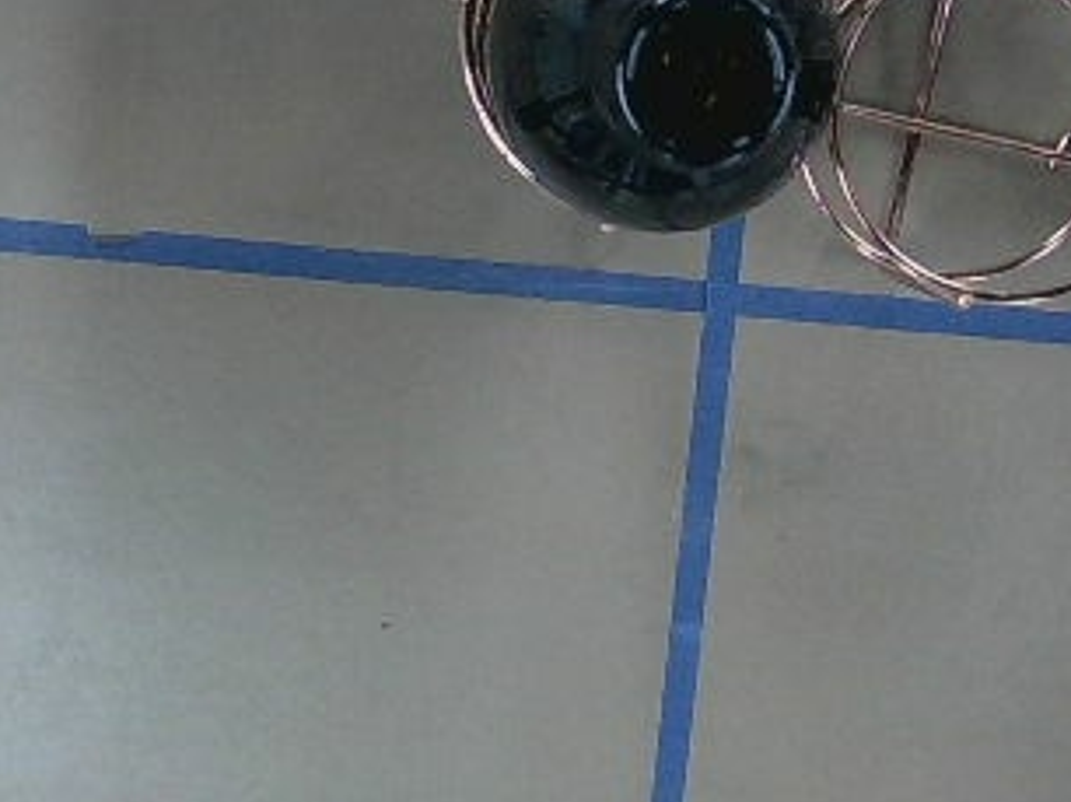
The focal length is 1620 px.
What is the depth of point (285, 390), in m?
0.484
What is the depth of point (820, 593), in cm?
49.5
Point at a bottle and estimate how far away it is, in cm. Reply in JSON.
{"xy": [663, 29], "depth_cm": 22.2}
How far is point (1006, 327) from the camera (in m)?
0.487
